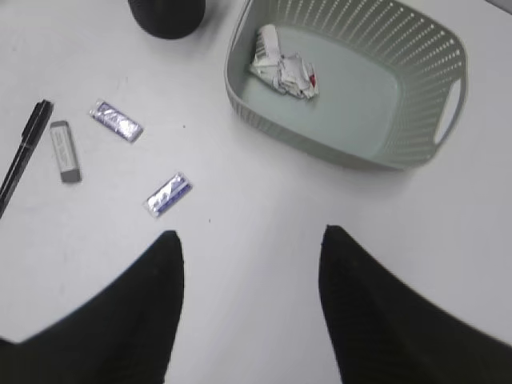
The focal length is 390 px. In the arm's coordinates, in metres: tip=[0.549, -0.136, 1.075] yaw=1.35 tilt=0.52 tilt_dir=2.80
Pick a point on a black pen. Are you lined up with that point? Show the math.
Black pen: at (42, 114)
Spot straight below the gripper: (229, 225)
Gap right in the image ~ -0.181 m
Gap up in the image ~ 0.110 m
Image right, in the arm's axes = (cos(yaw), sin(yaw)) = (cos(1.35), sin(1.35)) = (0.219, 0.976)
Image up, in the arm's axes = (-sin(yaw), cos(yaw)) = (-0.976, 0.219)
Move = gap right * image right + gap up * image up = -0.181 * (0.219, 0.976) + 0.110 * (-0.976, 0.219) = (-0.147, -0.153) m
New position = tip + move = (0.549, -0.136) + (-0.147, -0.153) = (0.402, -0.289) m
Length of the move = sqrt((-0.147)**2 + (-0.153)**2) = 0.212 m
Lined up (within 0.02 m)? 0.212 >= 0.02, so no
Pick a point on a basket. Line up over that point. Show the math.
Basket: at (390, 66)
Spot straight below the gripper: (229, 225)
Gap right in the image ~ 0.179 m
Gap up in the image ~ 0.175 m
Image right, in the arm's axes = (cos(yaw), sin(yaw)) = (cos(1.35), sin(1.35)) = (0.219, 0.976)
Image up, in the arm's axes = (-sin(yaw), cos(yaw)) = (-0.976, 0.219)
Move = gap right * image right + gap up * image up = 0.179 * (0.219, 0.976) + 0.175 * (-0.976, 0.219) = (-0.132, 0.213) m
New position = tip + move = (0.549, -0.136) + (-0.132, 0.213) = (0.417, 0.077) m
Length of the move = sqrt((-0.132)**2 + 0.213**2) = 0.251 m
Lined up already (within 0.02 m)? 0.251 >= 0.02, so no
